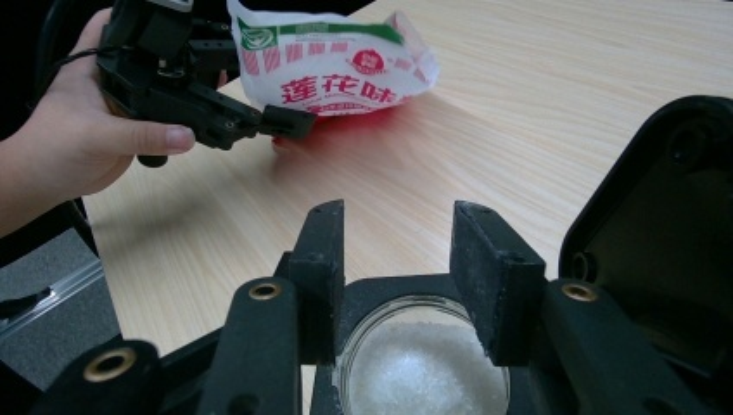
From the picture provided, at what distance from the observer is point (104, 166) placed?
25.3 centimetres

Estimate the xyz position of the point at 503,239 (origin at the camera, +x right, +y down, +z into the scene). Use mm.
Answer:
(30, 7, 82)

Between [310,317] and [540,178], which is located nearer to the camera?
[310,317]

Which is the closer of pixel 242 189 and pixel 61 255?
pixel 242 189

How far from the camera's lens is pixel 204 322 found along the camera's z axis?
0.835 feet

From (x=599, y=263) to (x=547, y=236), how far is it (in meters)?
0.138

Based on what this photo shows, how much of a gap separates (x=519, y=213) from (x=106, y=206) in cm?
37.7

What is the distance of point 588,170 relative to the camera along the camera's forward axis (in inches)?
10.52

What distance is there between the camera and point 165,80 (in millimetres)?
231

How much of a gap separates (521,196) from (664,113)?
189 millimetres

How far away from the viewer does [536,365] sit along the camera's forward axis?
7.5 cm

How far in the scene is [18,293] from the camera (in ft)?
4.053

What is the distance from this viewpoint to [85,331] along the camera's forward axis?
1073 millimetres

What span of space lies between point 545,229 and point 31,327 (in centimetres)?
146.8

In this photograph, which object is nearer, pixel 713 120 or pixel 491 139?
pixel 713 120

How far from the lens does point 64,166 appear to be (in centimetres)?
24.3

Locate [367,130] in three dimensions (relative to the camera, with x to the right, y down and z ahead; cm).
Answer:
(0.1, -7.2, 35.3)

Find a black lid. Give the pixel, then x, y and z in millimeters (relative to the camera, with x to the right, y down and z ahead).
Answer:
(675,227), at (69, 5, 83)
